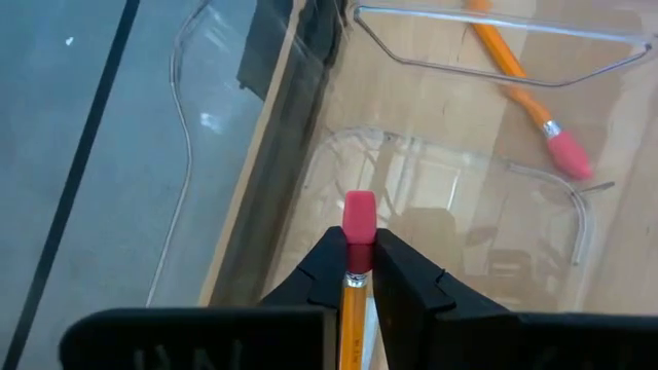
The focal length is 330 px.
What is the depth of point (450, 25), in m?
0.186
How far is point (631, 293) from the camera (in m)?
0.151
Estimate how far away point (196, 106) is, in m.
0.236
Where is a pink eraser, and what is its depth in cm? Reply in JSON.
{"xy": [568, 152], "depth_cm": 16.0}
